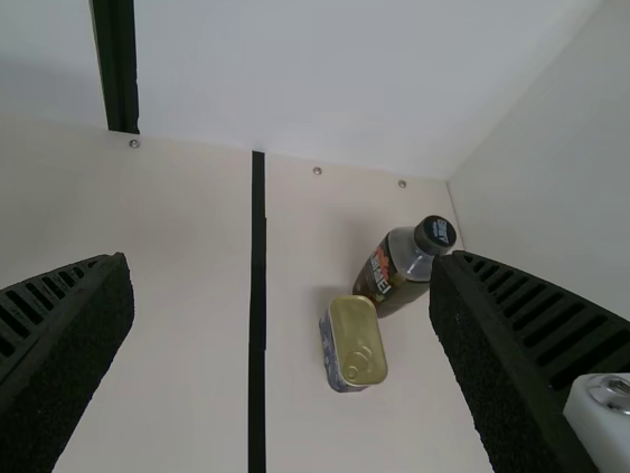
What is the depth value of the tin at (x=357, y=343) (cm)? approx. 47.8 cm
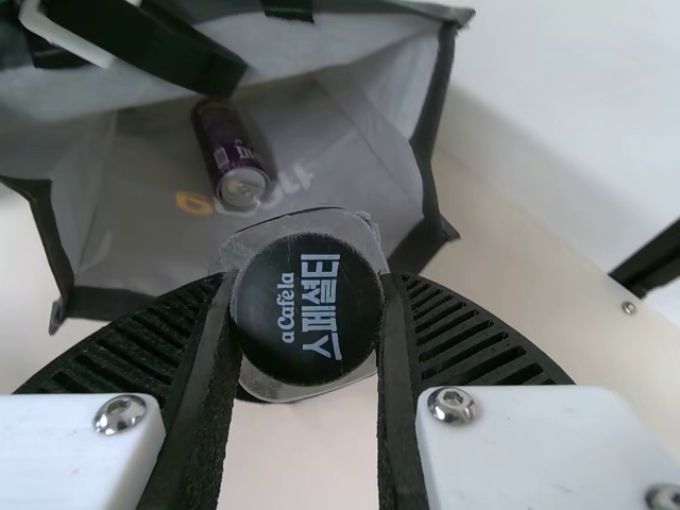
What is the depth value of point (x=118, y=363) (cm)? approx. 8.0 cm
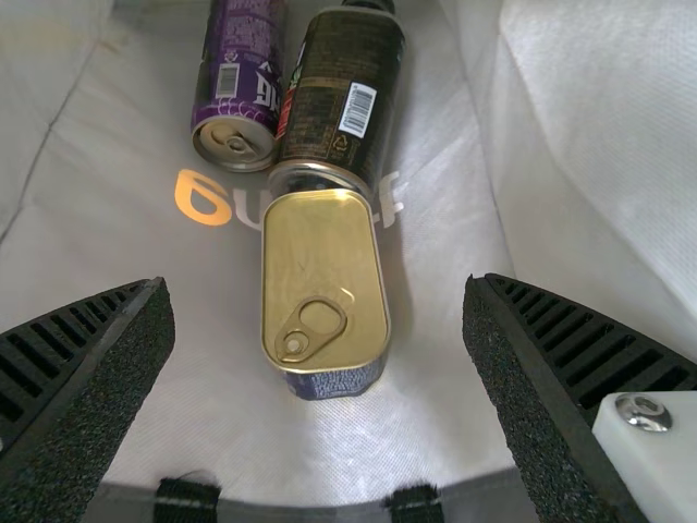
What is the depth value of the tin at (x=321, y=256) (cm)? approx. 20.9 cm
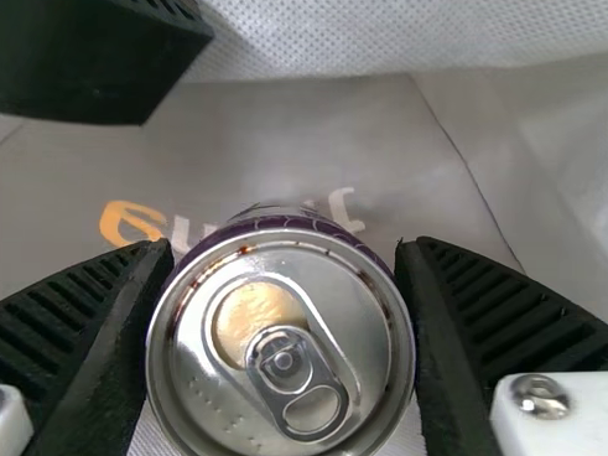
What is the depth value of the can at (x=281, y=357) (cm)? approx. 9.5 cm
